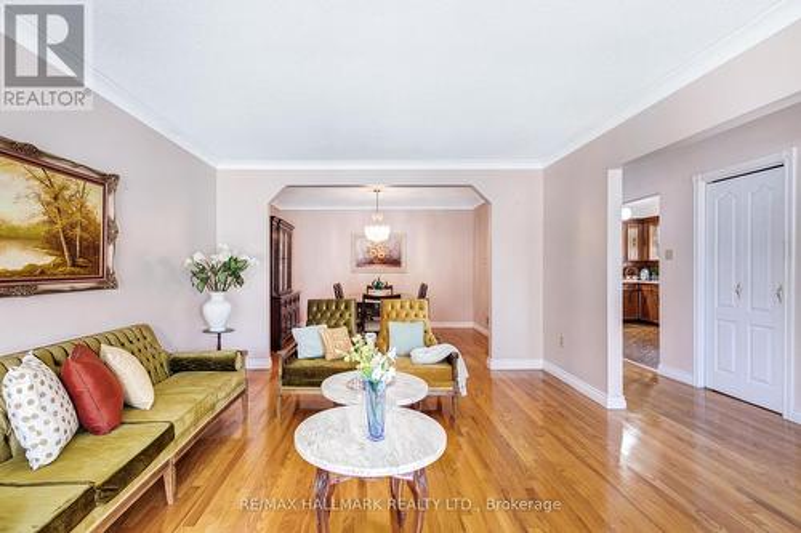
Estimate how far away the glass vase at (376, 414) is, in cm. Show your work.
Opposite edges: (374, 380), (375, 441)
Actual span ≈ 29.5 cm
Span in the image = √((375 - 374)² + (441 - 380)²) = 61 px
Focal length ≈ 410 px
Distance from the camera = focal length × actual span / span in the image = 410 × 29.5 / 61 = 198.3 cm
